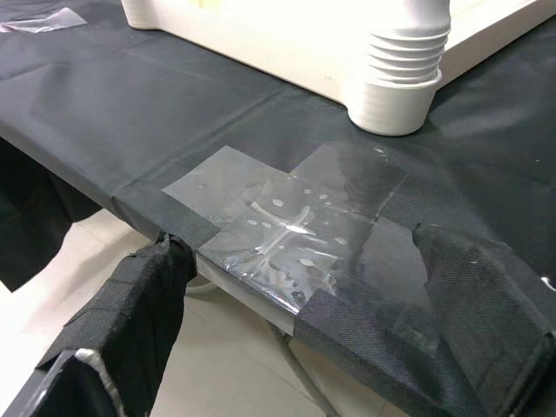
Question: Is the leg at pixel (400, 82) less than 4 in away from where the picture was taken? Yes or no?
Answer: No

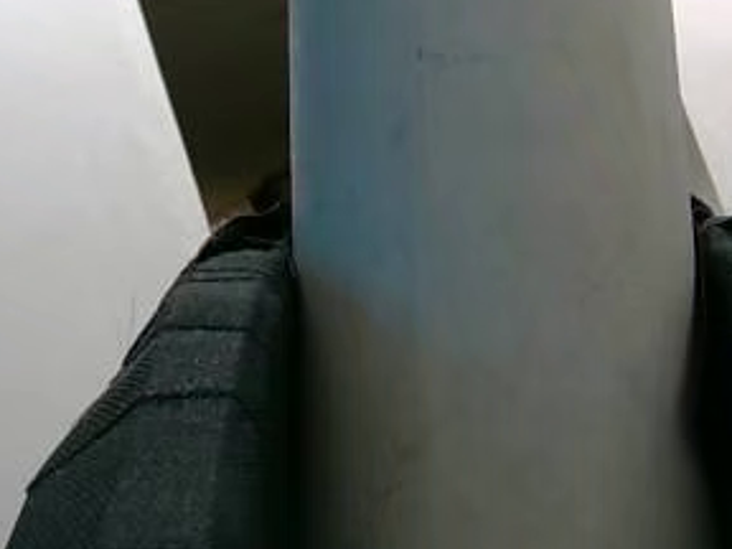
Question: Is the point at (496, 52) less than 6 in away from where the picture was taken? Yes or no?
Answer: Yes

